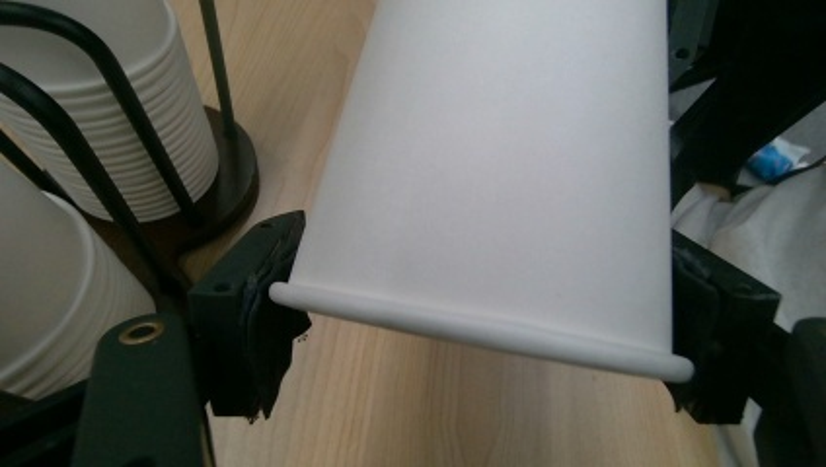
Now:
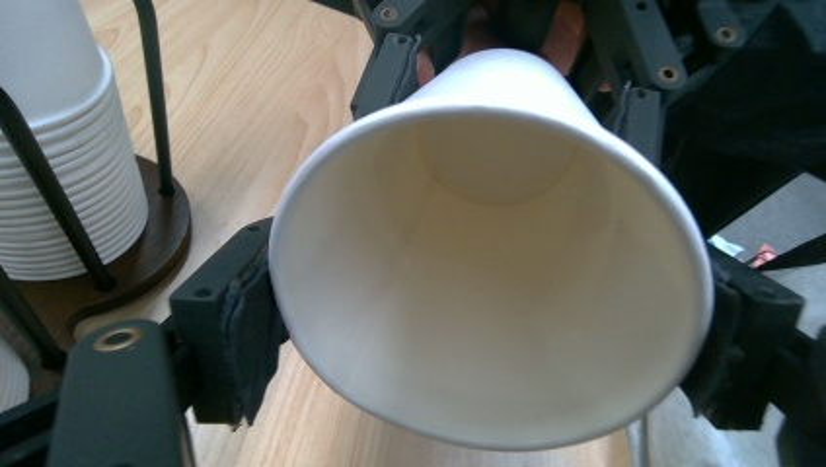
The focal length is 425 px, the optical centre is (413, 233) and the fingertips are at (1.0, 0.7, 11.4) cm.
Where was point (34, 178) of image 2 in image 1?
[132, 125]
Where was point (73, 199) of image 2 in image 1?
[163, 143]
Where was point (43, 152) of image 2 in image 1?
[138, 100]
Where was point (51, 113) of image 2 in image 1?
[137, 63]
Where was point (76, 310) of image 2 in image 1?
[178, 245]
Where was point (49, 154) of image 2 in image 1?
[141, 101]
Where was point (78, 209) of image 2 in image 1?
[168, 152]
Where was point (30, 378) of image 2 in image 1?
[154, 301]
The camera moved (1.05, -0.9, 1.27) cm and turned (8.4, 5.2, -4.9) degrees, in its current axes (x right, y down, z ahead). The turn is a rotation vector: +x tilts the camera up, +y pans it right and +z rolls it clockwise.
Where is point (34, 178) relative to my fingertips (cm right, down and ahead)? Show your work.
Match in image 1: (132, 125)
Lens distortion: small
Without the rotation = (132, 125) rotated by (-8.4, -5.2, 4.9) degrees = (91, 159)
Parallax in x = 91 - 34 = 57 px
Pixels from centre = 91 - 413 = -322 px
Depth = (focal length * move right - pixels from centre * move ahead) / parallax = (425 * 1.05 - (-322) * 1.27) / 57 = (446.25 - (-408.94)) / 57 = 855.19 / 57 = 15.0 cm
Right of the camera ~ -13.6 cm
Down from the camera ~ -2.0 cm
Offset = (right, down, depth) - fingertips = (-13.6, -2.0, 15.0) - (1.0, 0.7, 11.4) = (-14.6, -2.7, 3.6) cm
Would the fingertips close on that exact spot? no
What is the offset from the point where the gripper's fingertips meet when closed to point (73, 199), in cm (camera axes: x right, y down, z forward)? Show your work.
Match in image 1: (163, 143)
Lens distortion: small
Without the rotation = (163, 143) rotated by (-8.4, -5.2, 4.9) degrees = (122, 180)
Parallax in x = 122 - 73 = 49 px
Pixels from centre = 122 - 413 = -291 px
Depth = (focal length * move right - pixels from centre * move ahead) / parallax = (425 * 1.05 - (-291) * 1.27) / 49 = (446.25 - (-369.57)) / 49 = 815.82 / 49 = 16.6 cm
Right of the camera ~ -13.5 cm
Down from the camera ~ -1.4 cm
Offset = (right, down, depth) - fingertips = (-13.5, -1.4, 16.6) - (1.0, 0.7, 11.4) = (-14.5, -2.1, 5.2) cm
Would the fingertips close on that exact spot? no
